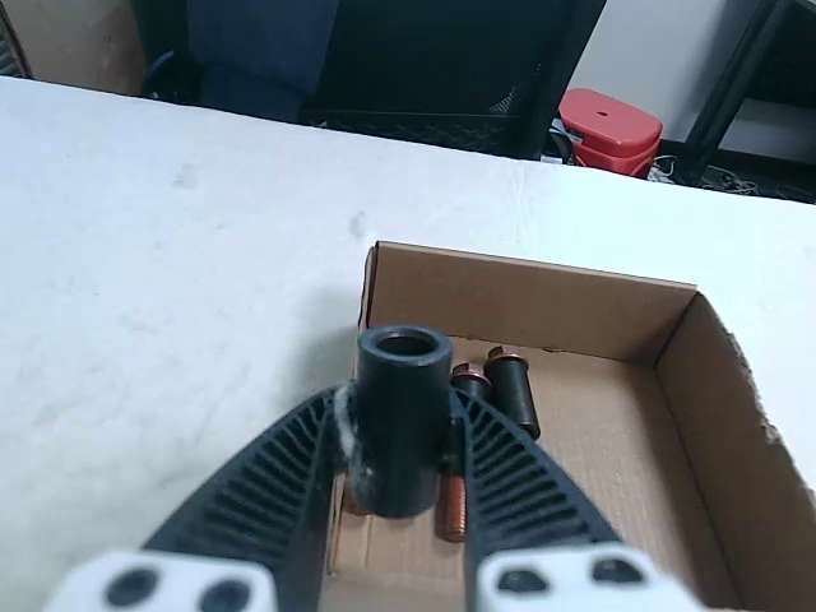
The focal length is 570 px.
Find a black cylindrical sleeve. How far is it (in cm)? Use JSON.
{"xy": [404, 384], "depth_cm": 11.3}
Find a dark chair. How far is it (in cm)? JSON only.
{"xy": [384, 52], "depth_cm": 59.5}
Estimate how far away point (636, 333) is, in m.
0.29
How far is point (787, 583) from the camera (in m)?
0.20
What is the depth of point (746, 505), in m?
0.22
